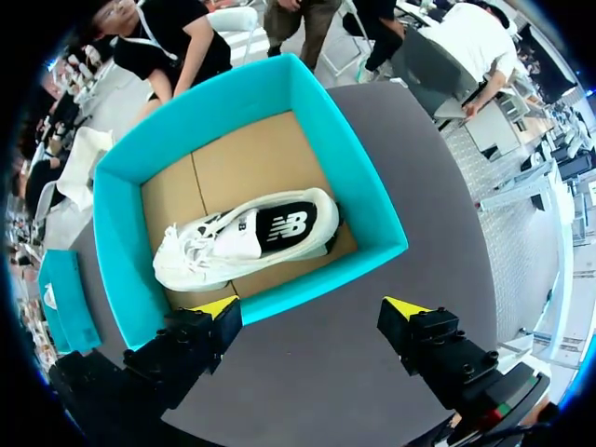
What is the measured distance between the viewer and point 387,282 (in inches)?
12.16

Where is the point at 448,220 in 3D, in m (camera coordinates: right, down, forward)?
(0.280, -0.018, 0.331)

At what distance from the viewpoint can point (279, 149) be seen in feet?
1.04

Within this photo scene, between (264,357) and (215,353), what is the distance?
0.875ft

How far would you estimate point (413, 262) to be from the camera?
316mm

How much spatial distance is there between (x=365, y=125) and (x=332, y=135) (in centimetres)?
18.1

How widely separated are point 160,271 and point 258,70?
0.32 m

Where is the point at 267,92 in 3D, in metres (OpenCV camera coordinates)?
(-0.071, -0.222, 0.257)

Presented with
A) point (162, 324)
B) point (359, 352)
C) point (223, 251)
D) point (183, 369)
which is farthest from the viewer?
point (359, 352)

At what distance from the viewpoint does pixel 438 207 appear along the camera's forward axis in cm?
33.3

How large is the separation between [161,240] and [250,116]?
0.912ft

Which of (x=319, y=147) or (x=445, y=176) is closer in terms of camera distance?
(x=319, y=147)

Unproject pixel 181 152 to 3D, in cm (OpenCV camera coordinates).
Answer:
(-24.2, -14.3, 28.6)

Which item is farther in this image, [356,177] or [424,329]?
[356,177]

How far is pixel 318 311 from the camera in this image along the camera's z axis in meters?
0.30

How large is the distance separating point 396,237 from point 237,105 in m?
0.30

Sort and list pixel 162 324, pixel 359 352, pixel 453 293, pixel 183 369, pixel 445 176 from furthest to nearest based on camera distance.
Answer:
pixel 445 176 → pixel 453 293 → pixel 359 352 → pixel 162 324 → pixel 183 369

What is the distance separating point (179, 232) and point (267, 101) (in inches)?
9.87

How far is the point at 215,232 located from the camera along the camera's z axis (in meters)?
0.21

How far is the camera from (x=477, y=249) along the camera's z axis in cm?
33.1

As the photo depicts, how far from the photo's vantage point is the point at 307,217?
0.855 feet

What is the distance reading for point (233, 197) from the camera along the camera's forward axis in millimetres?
303

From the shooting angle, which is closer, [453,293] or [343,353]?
[343,353]
